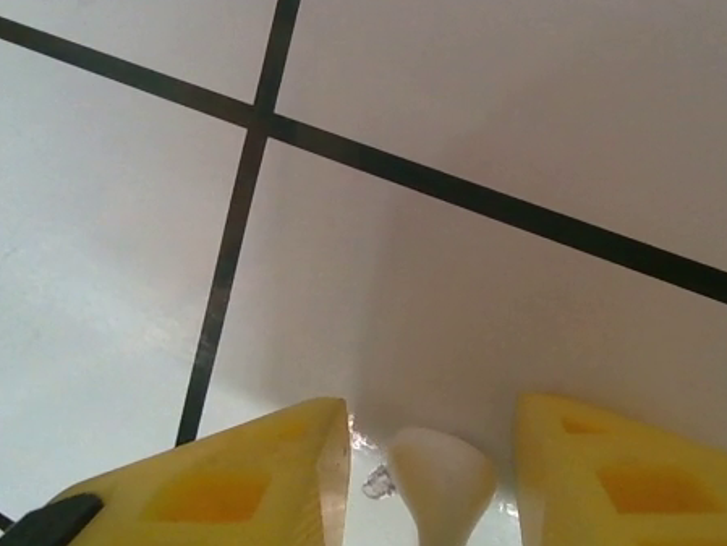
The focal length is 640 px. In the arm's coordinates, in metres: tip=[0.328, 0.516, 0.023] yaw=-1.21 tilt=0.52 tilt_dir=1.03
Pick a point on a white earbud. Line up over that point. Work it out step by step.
White earbud: at (437, 486)
Spot straight below the gripper: (442, 415)
Gap right in the picture ≈ 0.000 m
Gap up in the picture ≈ -0.011 m
Picture right, in the arm's axes = (cos(yaw), sin(yaw)) = (cos(-1.21), sin(-1.21)) = (0.353, -0.936)
Picture up, in the arm's axes = (-sin(yaw), cos(yaw)) = (0.936, 0.353)
Move = gap right × picture right + gap up × picture up = 0.000 × (0.353, -0.936) + (-0.011) × (0.936, 0.353) = (-0.010, -0.004) m
Target = tip + move = (0.328, 0.516) + (-0.010, -0.004) = (0.318, 0.512) m
Length of the move = √((-0.010)² + (-0.004)²) = 0.011 m
Lined up before the move (within 0.02 m)? 0.011 < 0.02, so yes
